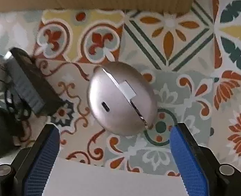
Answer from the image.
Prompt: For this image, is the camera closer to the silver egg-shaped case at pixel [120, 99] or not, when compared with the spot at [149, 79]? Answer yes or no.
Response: Yes.

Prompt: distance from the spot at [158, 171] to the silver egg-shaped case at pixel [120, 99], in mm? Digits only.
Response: 74

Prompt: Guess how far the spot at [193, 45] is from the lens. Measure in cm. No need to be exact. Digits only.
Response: 19

